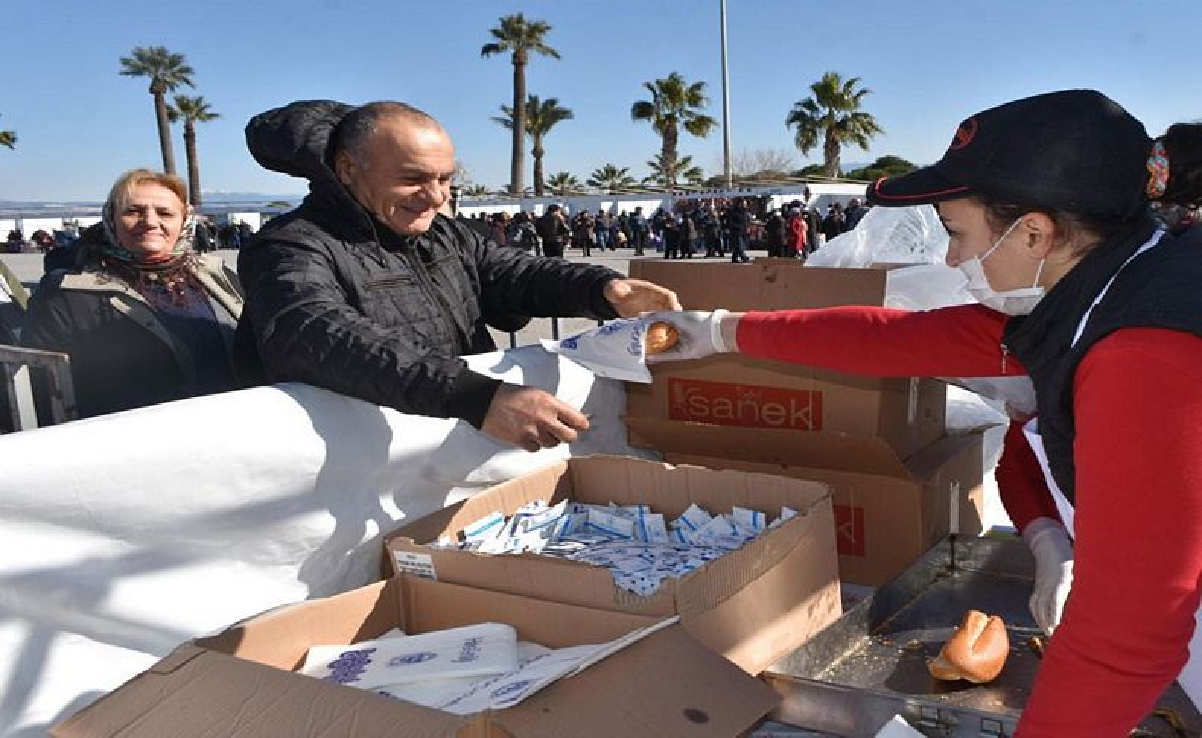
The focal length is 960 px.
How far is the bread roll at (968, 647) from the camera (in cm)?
197.9
